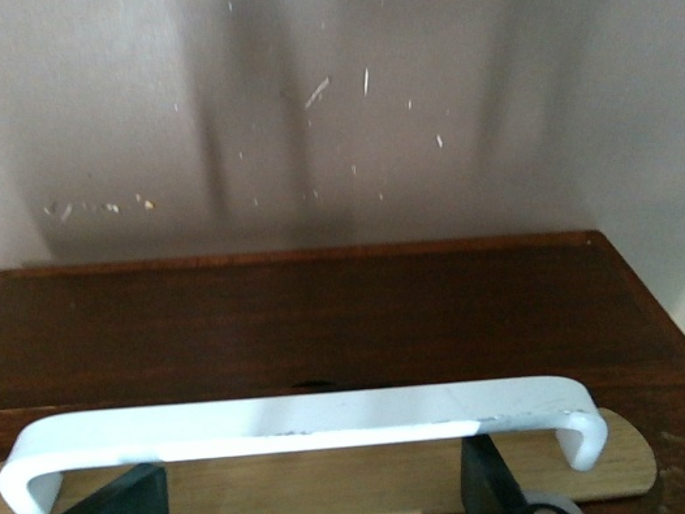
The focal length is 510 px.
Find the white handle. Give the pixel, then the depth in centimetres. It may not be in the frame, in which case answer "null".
(309, 422), 13.6cm
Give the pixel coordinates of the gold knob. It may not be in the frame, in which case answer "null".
null
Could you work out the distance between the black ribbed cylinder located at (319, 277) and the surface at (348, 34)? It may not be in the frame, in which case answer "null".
null
